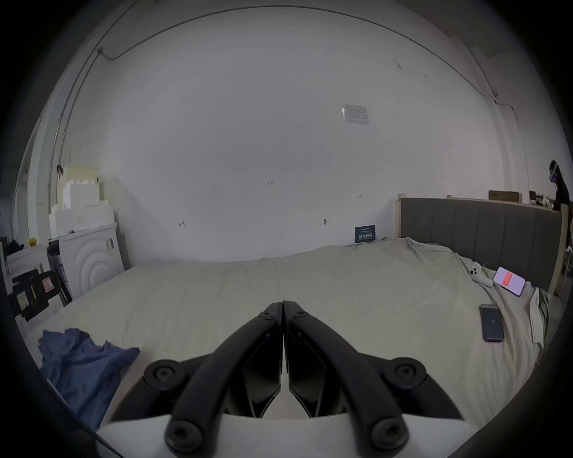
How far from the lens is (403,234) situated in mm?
1022

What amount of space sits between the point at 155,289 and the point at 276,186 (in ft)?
2.930

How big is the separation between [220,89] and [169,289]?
1301 millimetres

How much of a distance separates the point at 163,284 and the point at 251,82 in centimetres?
139.3

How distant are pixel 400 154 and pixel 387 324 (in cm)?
131.7

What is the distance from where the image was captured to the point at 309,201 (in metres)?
1.085

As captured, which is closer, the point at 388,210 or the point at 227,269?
the point at 227,269

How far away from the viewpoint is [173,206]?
0.994m

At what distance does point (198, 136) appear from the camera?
36.81 inches

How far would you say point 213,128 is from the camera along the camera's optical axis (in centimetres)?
93.8

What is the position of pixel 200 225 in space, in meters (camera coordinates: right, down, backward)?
(-0.567, -0.026, -1.034)

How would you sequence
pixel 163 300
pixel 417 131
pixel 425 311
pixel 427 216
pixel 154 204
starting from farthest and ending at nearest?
pixel 417 131
pixel 154 204
pixel 427 216
pixel 163 300
pixel 425 311

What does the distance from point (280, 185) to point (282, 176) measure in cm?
5.9

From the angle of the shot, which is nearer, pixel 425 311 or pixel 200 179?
pixel 425 311

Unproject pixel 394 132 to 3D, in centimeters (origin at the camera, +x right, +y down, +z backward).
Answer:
(88.5, -80.0, -106.3)

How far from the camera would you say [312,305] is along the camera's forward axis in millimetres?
495

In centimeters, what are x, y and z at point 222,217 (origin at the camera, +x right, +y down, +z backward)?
(-41.1, -7.7, -104.2)

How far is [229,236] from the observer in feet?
3.484

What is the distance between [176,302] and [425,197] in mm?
1871

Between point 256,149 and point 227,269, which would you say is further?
point 256,149

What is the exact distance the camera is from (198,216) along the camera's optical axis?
1024 millimetres

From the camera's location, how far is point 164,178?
0.954 meters

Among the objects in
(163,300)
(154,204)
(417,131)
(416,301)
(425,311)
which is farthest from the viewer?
(417,131)
